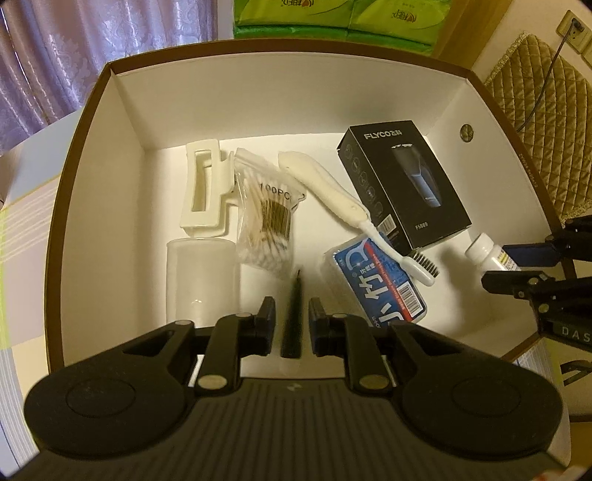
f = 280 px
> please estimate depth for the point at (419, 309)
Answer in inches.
7.9 in from the camera.
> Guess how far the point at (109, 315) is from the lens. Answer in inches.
It's 5.6 in away.
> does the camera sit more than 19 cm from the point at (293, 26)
yes
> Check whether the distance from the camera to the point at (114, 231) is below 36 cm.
yes
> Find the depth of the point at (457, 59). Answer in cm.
It's roughly 53.5 cm from the lens.
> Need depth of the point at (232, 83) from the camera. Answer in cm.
20.3 cm.
